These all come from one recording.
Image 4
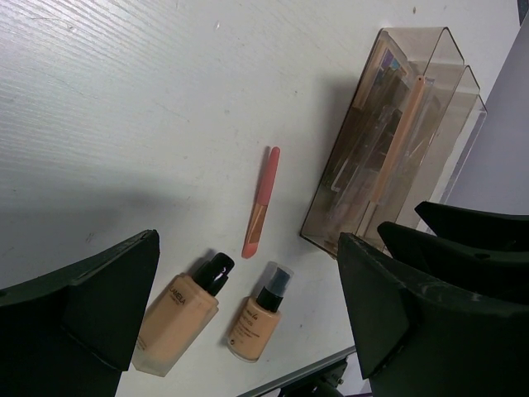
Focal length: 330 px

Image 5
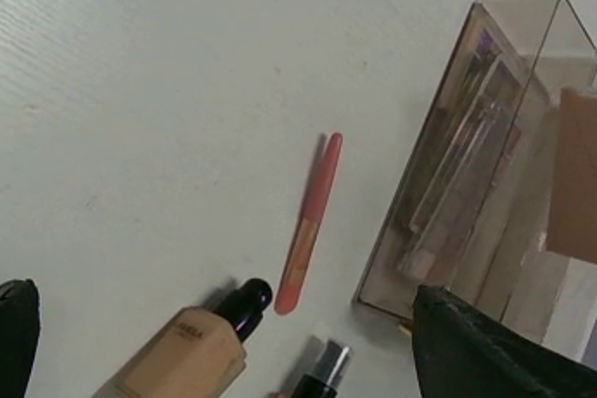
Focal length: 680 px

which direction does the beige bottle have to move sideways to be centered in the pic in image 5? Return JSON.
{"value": "right"}
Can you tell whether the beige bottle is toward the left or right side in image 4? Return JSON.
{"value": "left"}
